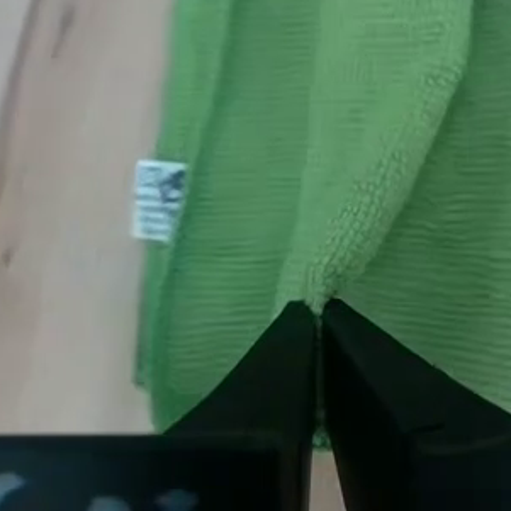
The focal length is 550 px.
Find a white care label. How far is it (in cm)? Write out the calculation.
Pixel: (160, 174)
Opposite edges: (157, 240), (161, 162)
Apparent size = √((161 - 157)² + (240 - 162)²) = 78 px
Physical size ≈ 2.0 cm
Depth = focal length × physical size / apparent size = 550 × 2.0 / 78 = 14.1 cm
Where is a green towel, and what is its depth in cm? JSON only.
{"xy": [386, 121], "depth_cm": 12.2}
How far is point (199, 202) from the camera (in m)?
0.140
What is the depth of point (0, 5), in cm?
15.7
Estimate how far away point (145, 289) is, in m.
0.146
